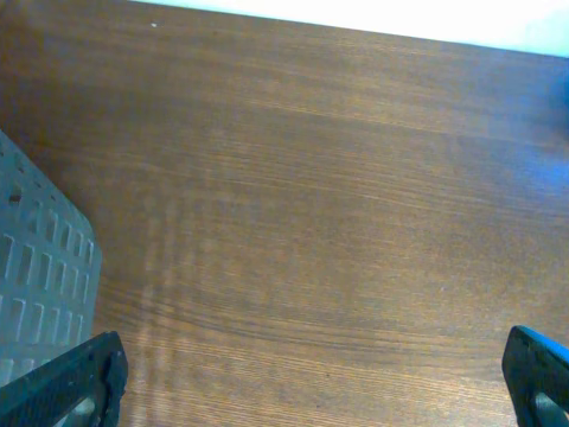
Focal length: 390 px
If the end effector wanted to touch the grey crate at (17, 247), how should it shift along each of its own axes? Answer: 208mm left, then 64mm down, then 155mm forward.
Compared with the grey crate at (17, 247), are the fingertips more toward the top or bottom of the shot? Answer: Bottom.
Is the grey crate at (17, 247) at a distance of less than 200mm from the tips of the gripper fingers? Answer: No.
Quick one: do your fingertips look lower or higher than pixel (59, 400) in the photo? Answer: Higher.
